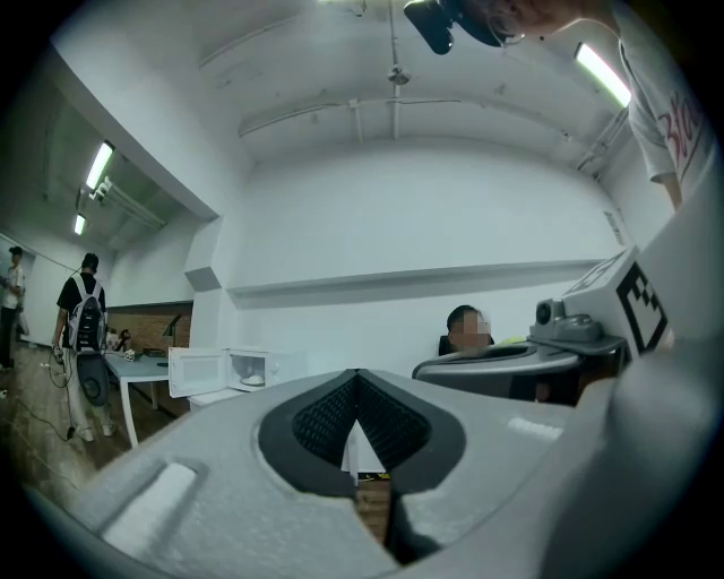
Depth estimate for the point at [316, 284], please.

About 4.2 feet.

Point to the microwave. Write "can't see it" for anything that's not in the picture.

[243, 369]

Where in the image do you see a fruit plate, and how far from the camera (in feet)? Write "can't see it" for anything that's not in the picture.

can't see it

